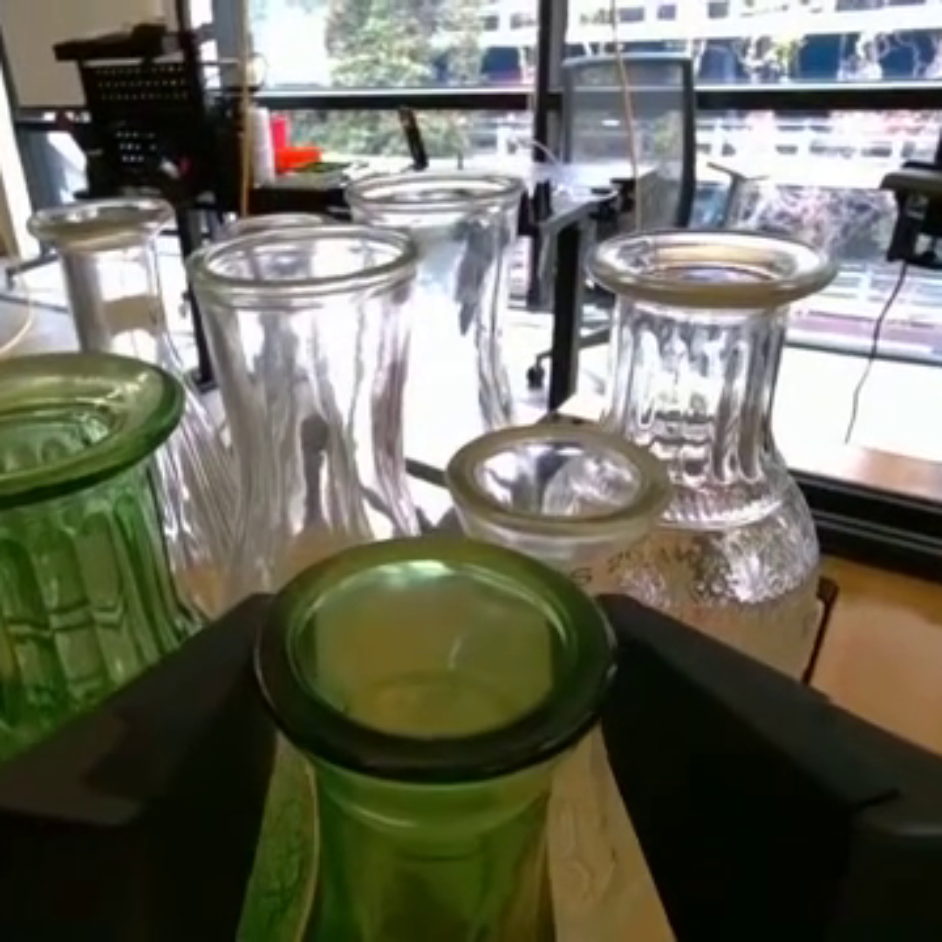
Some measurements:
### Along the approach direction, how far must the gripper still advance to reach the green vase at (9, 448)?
Approximately 2.6cm

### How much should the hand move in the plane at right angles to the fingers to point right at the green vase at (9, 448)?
Left: 6.3cm / up: 1.6cm

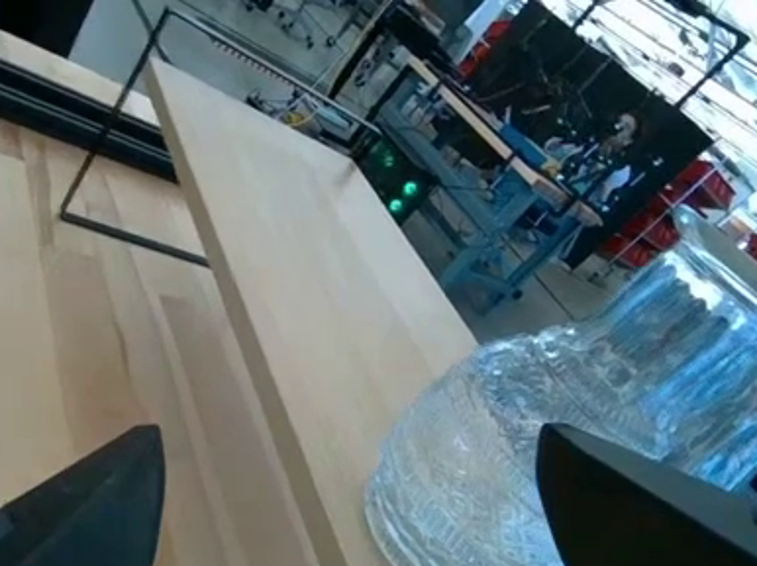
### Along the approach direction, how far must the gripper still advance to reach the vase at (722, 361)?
Approximately 6.0cm

